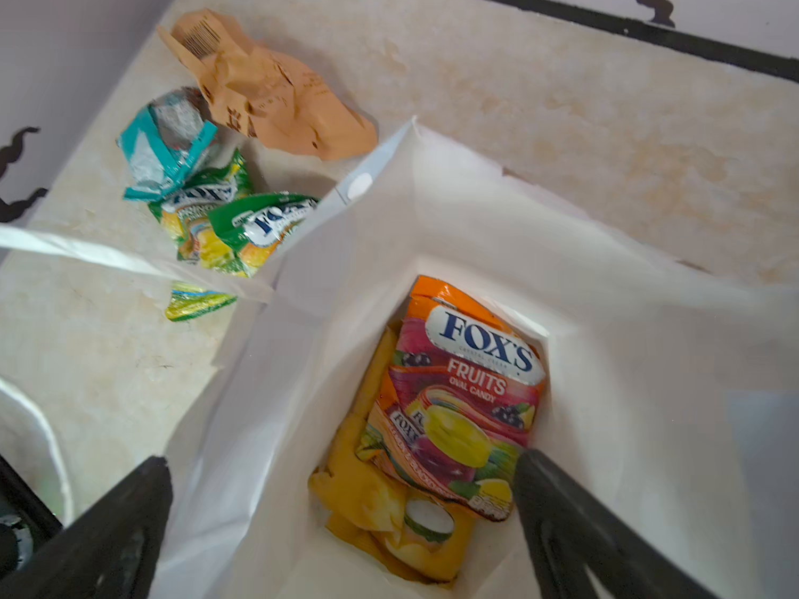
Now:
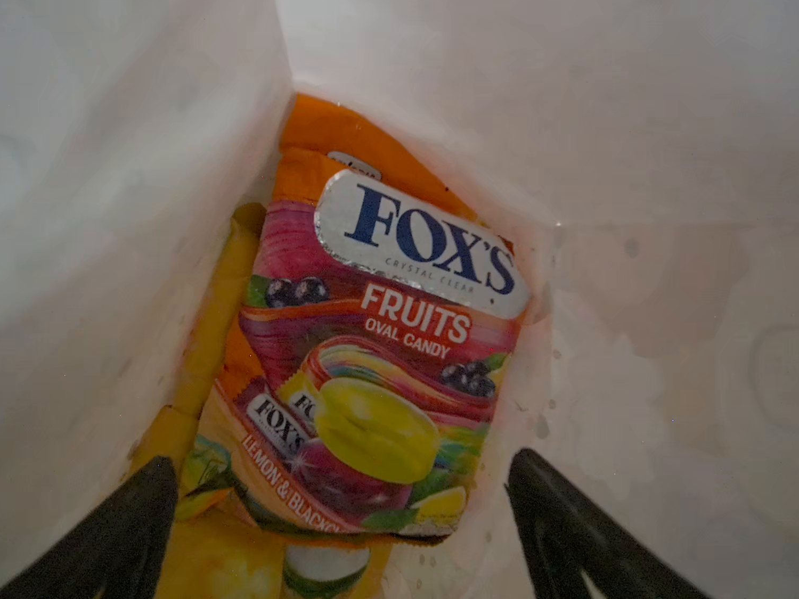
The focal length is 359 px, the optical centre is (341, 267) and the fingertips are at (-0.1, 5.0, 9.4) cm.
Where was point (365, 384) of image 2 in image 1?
[449, 410]
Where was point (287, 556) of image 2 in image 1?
[406, 503]
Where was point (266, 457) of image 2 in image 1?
[400, 439]
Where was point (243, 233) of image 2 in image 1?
[391, 332]
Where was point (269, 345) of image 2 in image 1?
[401, 385]
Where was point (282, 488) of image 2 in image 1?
[407, 455]
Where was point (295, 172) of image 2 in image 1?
[416, 305]
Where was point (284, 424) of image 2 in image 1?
[407, 427]
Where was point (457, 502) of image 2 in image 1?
[505, 492]
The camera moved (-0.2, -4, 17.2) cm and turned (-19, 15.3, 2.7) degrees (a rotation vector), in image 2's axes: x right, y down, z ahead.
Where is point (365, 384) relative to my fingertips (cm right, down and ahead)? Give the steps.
Same point in image 1: (449, 410)
Lens distortion: small, but non-square pixels can throw off triangulation
Depth ≈ 14.1 cm
Right of the camera ≈ 0.9 cm
Down from the camera ≈ 4.3 cm
From the fingertips = (right, down, depth) - fingertips = (0.9, 4.3, 14.1) - (-0.1, 5.0, 9.4) = (1.0, -0.7, 4.7) cm
Would the fingertips close on that exact spot? no
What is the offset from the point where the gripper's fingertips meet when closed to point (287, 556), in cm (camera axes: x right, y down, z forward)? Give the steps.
Same point in image 1: (406, 503)
Lens distortion: small
Without the rotation = (406, 503) rotated by (19, -15.3, -2.7) degrees = (313, 356)
Parallax in y = 356 - 556 = -200 px
Pixels from centre = 356 - 267 = 89 px
Depth = (focal length * move down - pixels from centre * move ahead) / parallax = (359 * (-4) - 89 * 17.2) / (-200) = (-1436 - 1530.8) / (-200) = -2966.8 / (-200) = 14.8 cm
Right of the camera ≈ -2.2 cm
Down from the camera ≈ 11.2 cm
From the fingertips = (right, down, depth) - fingertips = (-2.2, 11.2, 14.8) - (-0.1, 5.0, 9.4) = (-2.1, 6.2, 5.4) cm
Would the fingertips close on that exact spot? no
